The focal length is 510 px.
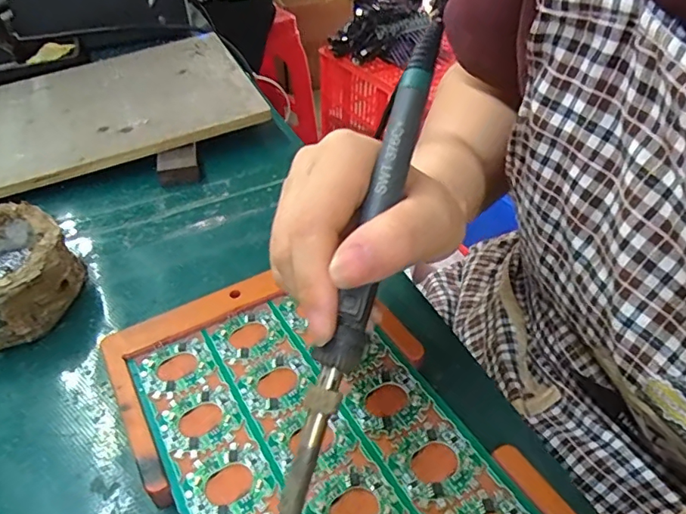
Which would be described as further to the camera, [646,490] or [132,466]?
[646,490]

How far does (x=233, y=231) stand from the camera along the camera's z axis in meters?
0.345

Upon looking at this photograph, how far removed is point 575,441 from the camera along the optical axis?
0.282 metres

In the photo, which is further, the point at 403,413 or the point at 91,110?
the point at 91,110

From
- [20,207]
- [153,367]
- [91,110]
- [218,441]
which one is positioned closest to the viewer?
[218,441]

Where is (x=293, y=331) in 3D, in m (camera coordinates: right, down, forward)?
(-0.027, 0.040, 0.268)

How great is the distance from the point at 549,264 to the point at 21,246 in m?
0.314

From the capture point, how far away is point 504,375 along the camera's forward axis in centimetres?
31.0

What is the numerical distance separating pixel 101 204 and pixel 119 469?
213mm

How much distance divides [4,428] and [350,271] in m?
0.193

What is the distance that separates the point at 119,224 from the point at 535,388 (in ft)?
0.971

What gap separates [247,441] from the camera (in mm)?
220

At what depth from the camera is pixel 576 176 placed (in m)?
0.221

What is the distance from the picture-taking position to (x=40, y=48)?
520 mm

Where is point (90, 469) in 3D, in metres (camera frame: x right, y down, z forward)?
(-0.114, 0.096, 0.219)

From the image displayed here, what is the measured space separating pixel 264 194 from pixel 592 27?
233 mm

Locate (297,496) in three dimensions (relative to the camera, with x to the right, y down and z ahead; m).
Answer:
(-0.016, 0.084, 0.175)

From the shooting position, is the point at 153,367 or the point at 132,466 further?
the point at 153,367

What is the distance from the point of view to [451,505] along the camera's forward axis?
0.662 ft

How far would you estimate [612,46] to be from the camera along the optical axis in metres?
0.198

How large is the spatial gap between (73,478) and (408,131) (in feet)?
0.680

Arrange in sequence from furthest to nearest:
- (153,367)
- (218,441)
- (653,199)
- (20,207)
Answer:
(20,207) > (153,367) > (218,441) > (653,199)

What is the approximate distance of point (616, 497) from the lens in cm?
26.4
